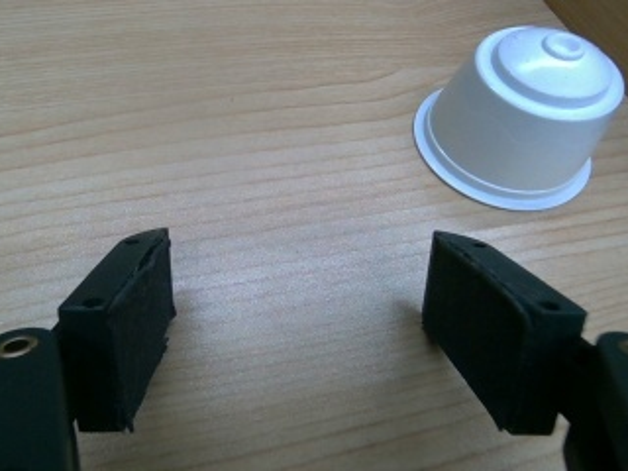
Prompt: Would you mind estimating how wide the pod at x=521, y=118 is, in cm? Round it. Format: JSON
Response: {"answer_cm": 4}

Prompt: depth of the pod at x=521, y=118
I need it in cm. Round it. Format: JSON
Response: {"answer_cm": 11}

